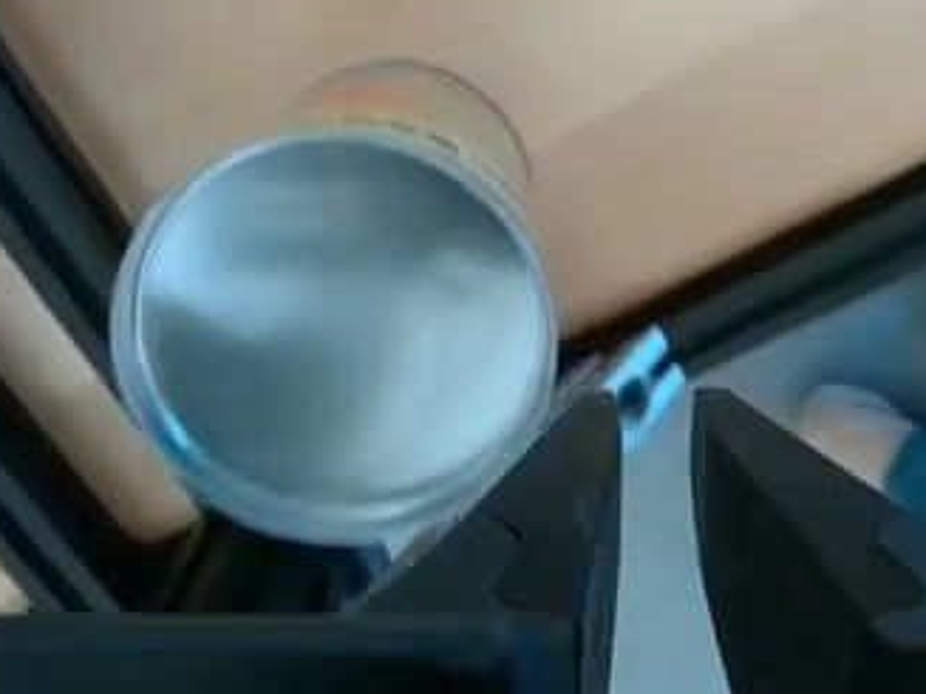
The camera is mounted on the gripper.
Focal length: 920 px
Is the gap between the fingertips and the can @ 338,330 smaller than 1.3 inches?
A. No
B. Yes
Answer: A
